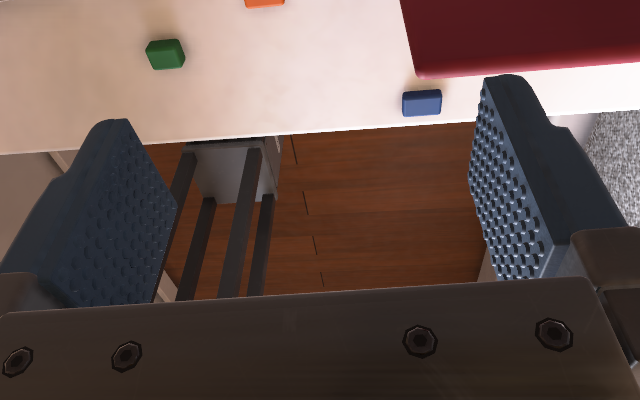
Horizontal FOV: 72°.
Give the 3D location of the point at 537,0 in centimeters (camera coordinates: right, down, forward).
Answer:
(9.7, -8.9, 19.8)

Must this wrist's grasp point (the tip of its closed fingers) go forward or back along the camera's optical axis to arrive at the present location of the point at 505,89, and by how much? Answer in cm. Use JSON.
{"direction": "back", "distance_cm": 2.5}

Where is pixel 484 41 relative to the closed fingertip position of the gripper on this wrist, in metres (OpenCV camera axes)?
(0.069, -0.049, 0.047)

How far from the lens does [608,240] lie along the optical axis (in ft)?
0.241

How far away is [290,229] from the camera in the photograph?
182.9 centimetres

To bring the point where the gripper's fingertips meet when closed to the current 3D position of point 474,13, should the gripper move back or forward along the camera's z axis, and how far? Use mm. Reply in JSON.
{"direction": "forward", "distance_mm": 65}

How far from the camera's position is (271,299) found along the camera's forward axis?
6.9 centimetres

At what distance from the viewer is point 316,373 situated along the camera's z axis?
0.198 ft

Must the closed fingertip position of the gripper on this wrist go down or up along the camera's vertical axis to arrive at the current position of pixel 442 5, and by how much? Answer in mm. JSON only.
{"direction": "up", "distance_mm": 76}

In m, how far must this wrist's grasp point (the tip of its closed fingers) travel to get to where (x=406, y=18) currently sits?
0.110

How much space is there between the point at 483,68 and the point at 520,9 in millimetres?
48

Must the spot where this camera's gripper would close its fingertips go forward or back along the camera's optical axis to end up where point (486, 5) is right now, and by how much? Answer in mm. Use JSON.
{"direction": "forward", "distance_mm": 70}

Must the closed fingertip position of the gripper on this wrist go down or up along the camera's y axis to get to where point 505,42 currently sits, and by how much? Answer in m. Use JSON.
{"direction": "up", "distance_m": 0.048}

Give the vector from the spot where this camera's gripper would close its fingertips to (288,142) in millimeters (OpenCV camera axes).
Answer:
(-102, -177, 1341)

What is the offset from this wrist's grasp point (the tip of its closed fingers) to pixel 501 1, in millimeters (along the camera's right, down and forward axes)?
(86, -76, 71)

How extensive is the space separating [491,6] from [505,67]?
0.048 meters

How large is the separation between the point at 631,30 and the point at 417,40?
0.264ft

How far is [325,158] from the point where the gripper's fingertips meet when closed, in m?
1.396

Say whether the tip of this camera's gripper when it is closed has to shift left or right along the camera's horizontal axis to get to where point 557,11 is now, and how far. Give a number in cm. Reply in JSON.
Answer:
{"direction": "right", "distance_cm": 10.5}

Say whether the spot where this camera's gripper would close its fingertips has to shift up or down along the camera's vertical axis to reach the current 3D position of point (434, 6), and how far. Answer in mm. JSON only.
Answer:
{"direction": "up", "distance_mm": 76}
